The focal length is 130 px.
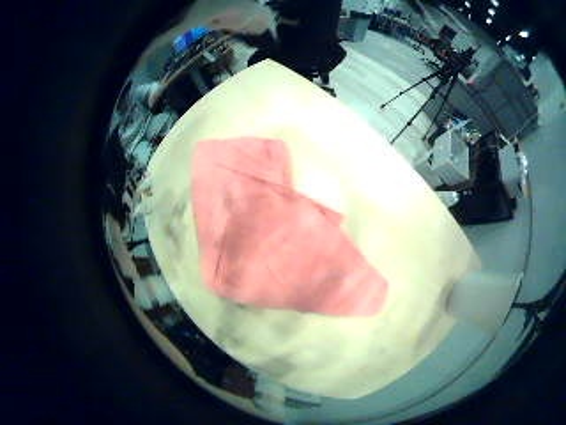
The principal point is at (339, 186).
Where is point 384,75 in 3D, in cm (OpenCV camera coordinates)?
(71.3, -177.1, 163.7)

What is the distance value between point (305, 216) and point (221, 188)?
18.9 cm

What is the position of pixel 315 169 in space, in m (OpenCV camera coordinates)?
(-0.050, -0.038, 0.274)

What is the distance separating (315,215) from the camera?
224 mm

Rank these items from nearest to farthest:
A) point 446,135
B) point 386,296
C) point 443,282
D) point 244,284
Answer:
point 244,284
point 386,296
point 443,282
point 446,135

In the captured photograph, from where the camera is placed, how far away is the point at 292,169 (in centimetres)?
26.4

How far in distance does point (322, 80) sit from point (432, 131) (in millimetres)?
1490

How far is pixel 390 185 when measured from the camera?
0.968 feet

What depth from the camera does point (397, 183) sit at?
0.984 feet

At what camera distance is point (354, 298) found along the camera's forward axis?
8.08 inches

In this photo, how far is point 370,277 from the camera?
22.3 cm

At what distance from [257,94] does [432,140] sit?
1.730m

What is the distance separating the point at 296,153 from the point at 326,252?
20.8 cm

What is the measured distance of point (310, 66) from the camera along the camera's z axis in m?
0.862

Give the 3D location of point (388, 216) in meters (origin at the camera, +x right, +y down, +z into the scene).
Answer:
(0.106, 0.065, 0.275)

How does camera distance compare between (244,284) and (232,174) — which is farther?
(232,174)

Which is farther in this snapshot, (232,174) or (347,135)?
(347,135)

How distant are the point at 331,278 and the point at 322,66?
4.618ft

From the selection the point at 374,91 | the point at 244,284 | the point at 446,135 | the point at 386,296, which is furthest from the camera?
the point at 374,91

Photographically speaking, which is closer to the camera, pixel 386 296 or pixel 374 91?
pixel 386 296

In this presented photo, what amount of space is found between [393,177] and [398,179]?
15 mm

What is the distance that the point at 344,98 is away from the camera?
1332 mm

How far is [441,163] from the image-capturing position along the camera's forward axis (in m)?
0.896
